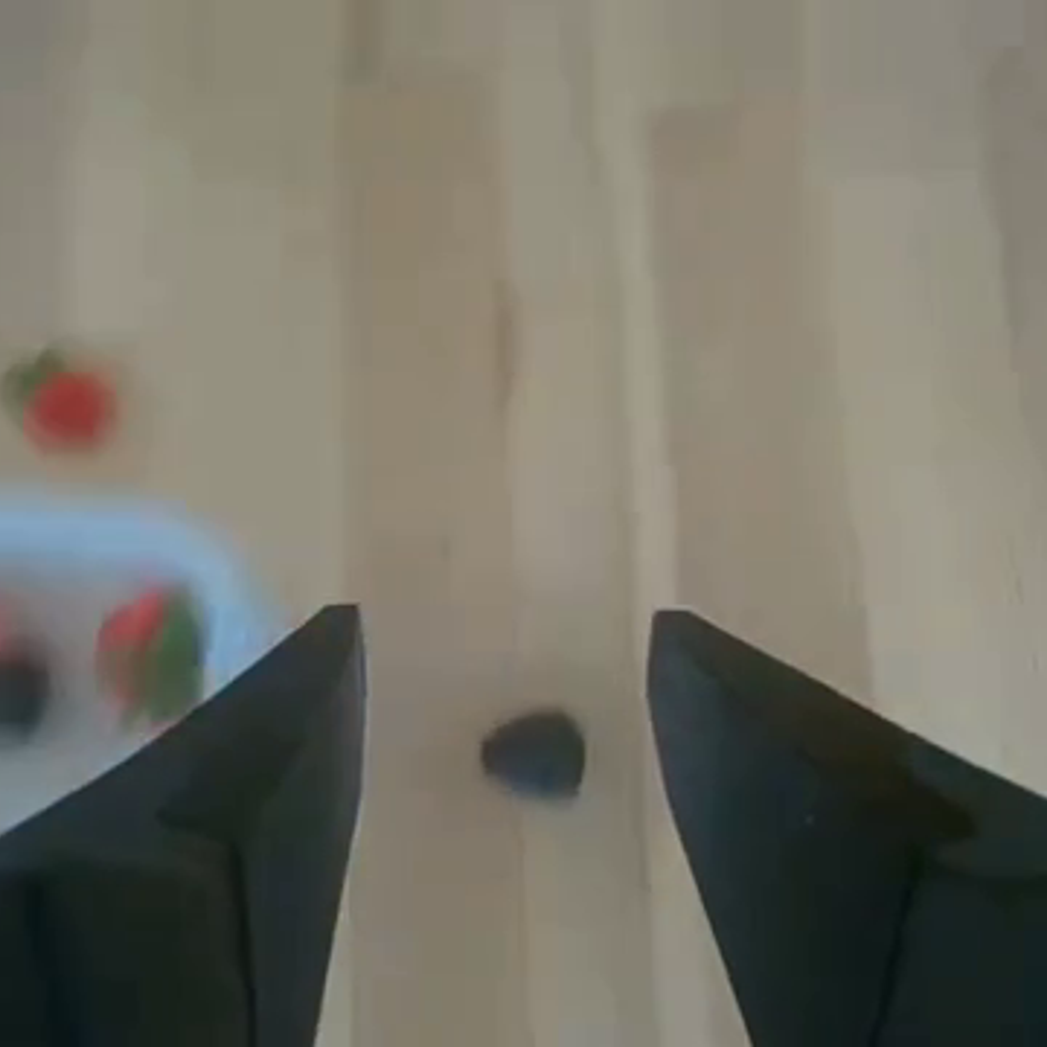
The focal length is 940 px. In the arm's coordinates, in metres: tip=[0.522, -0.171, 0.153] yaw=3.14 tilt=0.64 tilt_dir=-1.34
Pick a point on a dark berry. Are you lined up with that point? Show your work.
Dark berry: pixel (533, 754)
Where the gripper would land, going straight down: (553, 736)
Error right in the picture ≈ -0.005 m
Error up in the picture ≈ -0.004 m
Picture right, in the arm's axes = (cos(yaw), sin(yaw)) = (cos(3.14), sin(3.14)) = (-1.000, 0.002)
Picture up, in the arm's axes = (-sin(yaw), cos(yaw)) = (-0.002, -1.000)
Move = error right × picture right + error up × picture up = -0.005 × (-1.000, 0.002) + (-0.004) × (-0.002, -1.000) = (0.005, 0.004) m
Goal = tip + move = (0.522, -0.171) + (0.005, 0.004) = (0.527, -0.167) m
Distance to move = √(0.005² + 0.004²) = 0.006 m
Lined up (within 0.02 m)? 0.006 < 0.02, so yes
